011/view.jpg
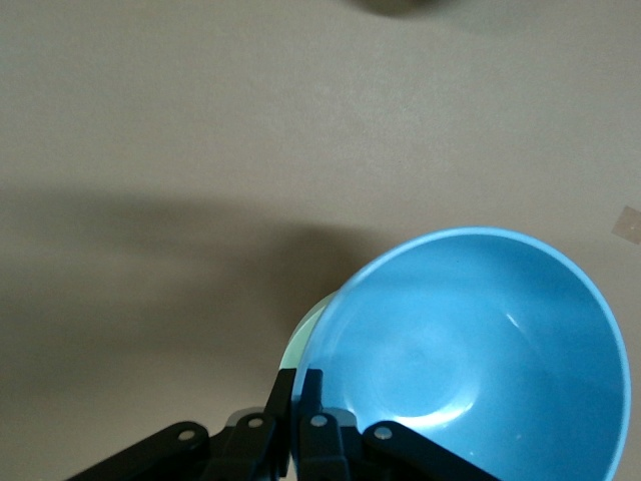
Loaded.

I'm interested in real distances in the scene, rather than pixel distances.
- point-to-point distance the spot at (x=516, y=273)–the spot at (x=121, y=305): 24 cm
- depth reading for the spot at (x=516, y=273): 15 cm
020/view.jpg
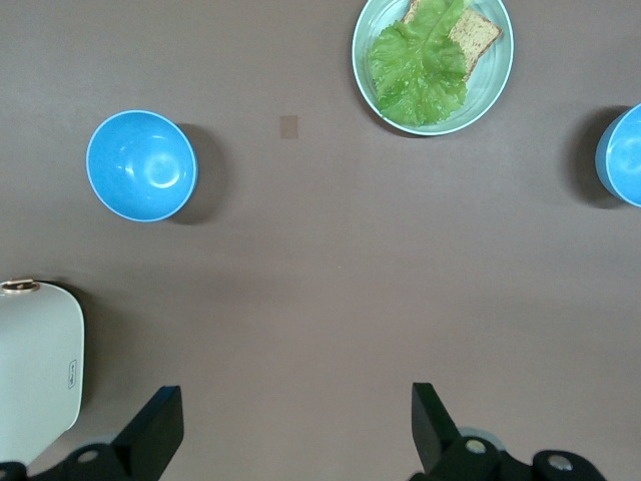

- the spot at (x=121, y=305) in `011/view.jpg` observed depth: 26 cm
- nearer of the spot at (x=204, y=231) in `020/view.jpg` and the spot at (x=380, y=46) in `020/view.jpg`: The spot at (x=380, y=46) in `020/view.jpg`
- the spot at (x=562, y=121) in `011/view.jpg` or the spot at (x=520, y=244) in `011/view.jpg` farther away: The spot at (x=562, y=121) in `011/view.jpg`
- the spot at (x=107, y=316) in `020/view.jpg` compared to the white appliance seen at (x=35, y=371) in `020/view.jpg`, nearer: The white appliance seen at (x=35, y=371) in `020/view.jpg`
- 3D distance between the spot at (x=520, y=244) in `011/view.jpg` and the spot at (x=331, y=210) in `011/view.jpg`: 14 cm
